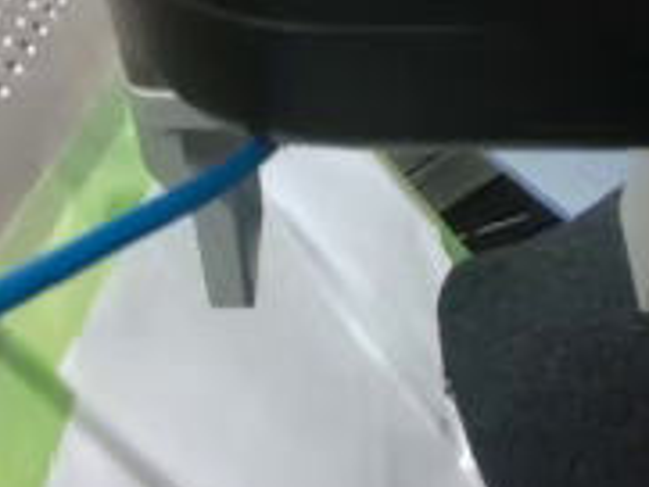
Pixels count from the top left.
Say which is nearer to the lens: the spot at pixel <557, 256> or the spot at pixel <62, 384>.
the spot at pixel <62, 384>
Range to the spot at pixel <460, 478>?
66.2 cm
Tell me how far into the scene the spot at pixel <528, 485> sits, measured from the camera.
67.0 cm
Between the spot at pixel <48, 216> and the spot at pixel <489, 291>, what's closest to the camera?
the spot at pixel <48, 216>
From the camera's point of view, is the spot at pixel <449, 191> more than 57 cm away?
yes
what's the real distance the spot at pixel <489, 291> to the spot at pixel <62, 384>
46.6 cm
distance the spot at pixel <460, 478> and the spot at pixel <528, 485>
4.4 cm
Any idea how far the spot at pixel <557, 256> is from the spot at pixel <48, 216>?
45.5 cm
